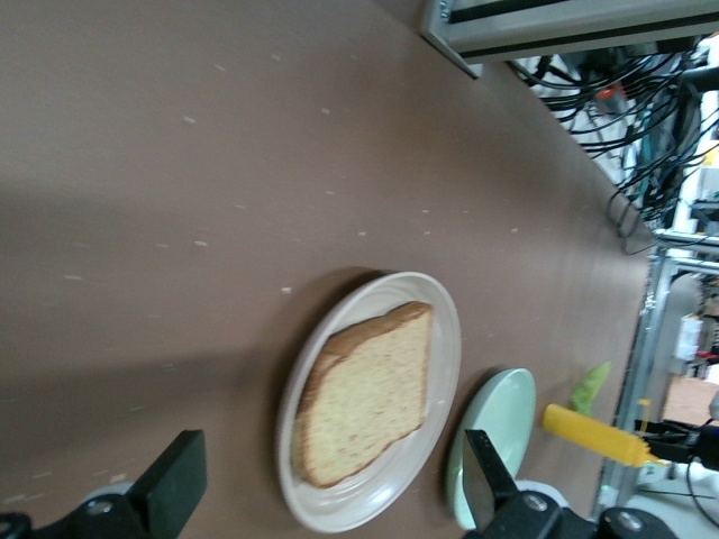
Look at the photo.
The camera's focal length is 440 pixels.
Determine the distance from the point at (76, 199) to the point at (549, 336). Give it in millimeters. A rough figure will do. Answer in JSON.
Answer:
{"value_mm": 662}
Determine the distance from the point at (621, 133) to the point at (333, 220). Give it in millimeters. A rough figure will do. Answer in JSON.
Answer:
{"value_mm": 668}
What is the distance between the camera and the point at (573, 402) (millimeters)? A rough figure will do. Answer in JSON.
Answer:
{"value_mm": 863}
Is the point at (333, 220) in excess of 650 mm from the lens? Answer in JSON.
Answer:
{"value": false}
